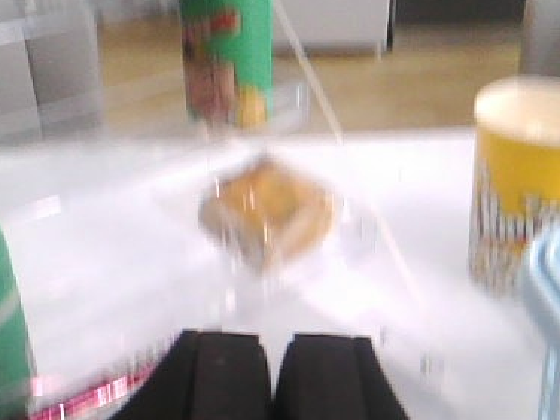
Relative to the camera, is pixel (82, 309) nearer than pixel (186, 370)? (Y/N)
N
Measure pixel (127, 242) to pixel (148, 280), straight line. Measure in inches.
My estimate is 3.0 inches.
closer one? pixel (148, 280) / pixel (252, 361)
The nearer one is pixel (252, 361).
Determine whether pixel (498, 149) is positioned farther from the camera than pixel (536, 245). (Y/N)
Y
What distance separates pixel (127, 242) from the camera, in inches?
30.2 inches from the camera.
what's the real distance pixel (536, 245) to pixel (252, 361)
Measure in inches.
About 13.9 inches.
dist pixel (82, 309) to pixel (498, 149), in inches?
~15.4 inches
